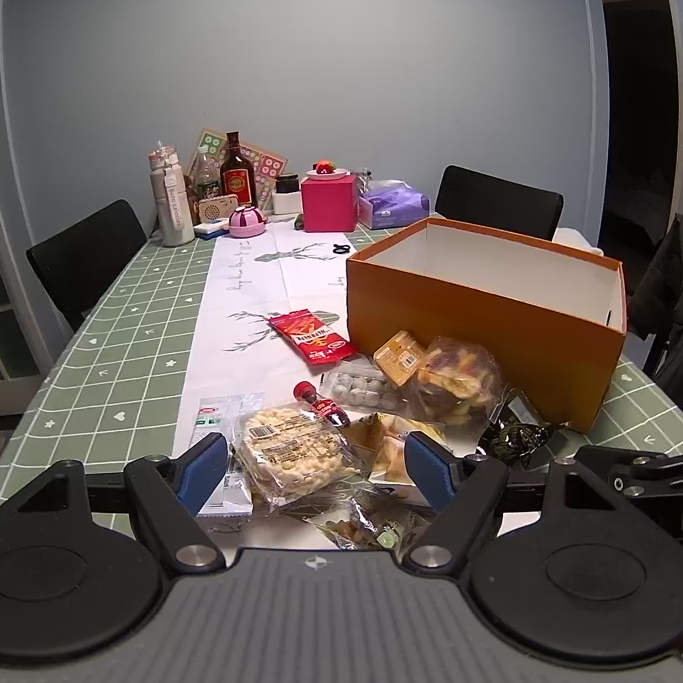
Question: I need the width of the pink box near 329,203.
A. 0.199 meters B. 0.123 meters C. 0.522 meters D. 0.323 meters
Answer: B

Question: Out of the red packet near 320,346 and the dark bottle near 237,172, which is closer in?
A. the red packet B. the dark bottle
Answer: A

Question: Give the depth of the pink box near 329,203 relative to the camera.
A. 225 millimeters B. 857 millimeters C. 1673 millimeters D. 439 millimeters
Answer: B

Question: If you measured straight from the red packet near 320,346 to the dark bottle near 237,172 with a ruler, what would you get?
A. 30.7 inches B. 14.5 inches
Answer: A

